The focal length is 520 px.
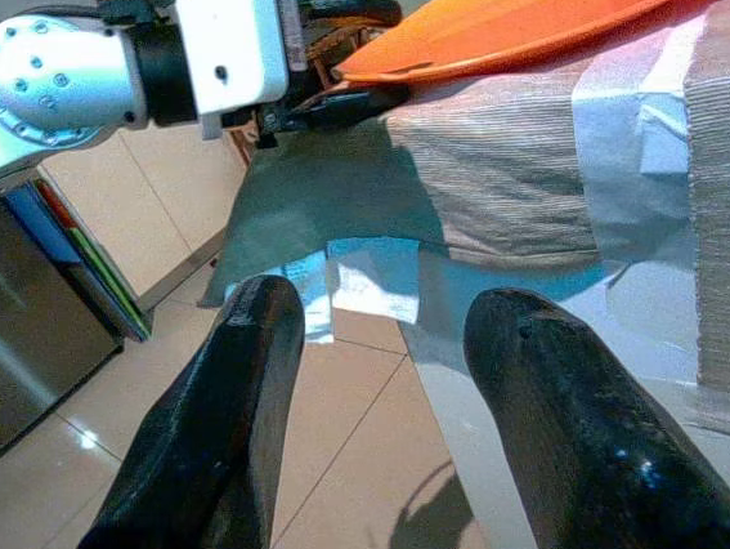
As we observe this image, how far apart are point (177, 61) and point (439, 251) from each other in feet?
0.551

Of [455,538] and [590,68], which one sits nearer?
[590,68]

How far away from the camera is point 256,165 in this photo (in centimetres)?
34.2

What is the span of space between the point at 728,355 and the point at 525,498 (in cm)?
23.1

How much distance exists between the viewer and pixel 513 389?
8.3cm

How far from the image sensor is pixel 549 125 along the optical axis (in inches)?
8.73

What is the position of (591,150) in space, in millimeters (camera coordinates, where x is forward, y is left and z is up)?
(218, -93, 51)

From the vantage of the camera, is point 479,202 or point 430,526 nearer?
point 479,202

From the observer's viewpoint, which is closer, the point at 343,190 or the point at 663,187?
the point at 663,187

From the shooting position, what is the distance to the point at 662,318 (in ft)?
0.905

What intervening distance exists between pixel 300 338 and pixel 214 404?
4.1 cm

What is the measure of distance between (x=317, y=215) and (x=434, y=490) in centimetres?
70.6

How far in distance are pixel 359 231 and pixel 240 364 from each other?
0.269m

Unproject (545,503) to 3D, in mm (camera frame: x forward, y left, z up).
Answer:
(72, -25, -31)

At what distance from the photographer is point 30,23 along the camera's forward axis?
211 millimetres

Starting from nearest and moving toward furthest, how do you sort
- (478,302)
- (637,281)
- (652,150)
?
1. (478,302)
2. (652,150)
3. (637,281)

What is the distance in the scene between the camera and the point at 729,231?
212 mm

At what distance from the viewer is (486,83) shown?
0.249m

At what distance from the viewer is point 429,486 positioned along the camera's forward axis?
906 mm

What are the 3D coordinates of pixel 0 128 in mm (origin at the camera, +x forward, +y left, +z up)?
(218, 156, 63)

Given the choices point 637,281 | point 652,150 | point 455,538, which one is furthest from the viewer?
point 455,538

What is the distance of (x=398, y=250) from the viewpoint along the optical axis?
12.79 inches

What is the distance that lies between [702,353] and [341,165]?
0.699ft
